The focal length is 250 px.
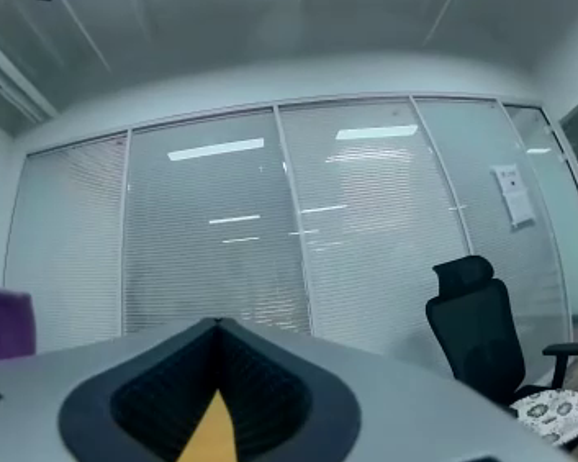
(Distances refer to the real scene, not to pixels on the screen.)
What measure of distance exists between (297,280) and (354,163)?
836 millimetres

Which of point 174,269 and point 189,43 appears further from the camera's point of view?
point 189,43

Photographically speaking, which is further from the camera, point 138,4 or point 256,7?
point 256,7

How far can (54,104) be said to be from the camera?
1.44 metres

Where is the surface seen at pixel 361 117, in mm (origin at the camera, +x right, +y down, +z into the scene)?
(549, -802, 1705)

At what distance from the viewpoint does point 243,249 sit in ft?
4.58

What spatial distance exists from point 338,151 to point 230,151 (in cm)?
71.6

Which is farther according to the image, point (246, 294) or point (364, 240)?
point (364, 240)

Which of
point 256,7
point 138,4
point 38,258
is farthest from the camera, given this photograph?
point 256,7

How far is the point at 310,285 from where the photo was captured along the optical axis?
1.37 metres

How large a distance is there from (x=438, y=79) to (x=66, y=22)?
3469mm

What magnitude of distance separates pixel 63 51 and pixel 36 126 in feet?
2.76

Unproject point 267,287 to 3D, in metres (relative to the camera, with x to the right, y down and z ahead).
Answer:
(-0.111, 0.313, 1.368)

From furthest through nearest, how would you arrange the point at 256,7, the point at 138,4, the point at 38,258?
the point at 256,7, the point at 138,4, the point at 38,258

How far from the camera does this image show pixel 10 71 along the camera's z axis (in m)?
0.85

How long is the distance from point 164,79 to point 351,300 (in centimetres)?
210.8

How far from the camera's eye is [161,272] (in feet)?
4.27

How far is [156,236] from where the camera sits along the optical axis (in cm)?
134.3

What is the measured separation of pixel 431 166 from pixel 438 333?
3.661 feet

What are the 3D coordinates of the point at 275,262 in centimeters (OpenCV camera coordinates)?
(-7.1, 18.0, 140.3)

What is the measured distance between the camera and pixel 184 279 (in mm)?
1314

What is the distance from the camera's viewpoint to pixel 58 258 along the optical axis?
1194mm

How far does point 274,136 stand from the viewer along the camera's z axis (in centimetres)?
158.8
